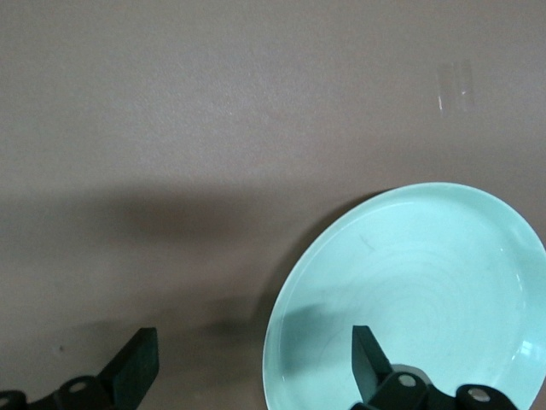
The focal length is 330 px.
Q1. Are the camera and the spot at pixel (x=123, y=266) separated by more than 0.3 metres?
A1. no

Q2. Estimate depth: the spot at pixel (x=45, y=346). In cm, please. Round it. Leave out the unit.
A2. 16

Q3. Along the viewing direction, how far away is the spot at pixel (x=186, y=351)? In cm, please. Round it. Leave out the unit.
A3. 17

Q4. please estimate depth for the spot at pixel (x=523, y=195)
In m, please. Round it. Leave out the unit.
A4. 0.20

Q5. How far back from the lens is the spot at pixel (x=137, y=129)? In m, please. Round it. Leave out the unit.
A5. 0.15

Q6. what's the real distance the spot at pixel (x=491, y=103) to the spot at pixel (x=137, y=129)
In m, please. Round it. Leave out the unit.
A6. 0.20

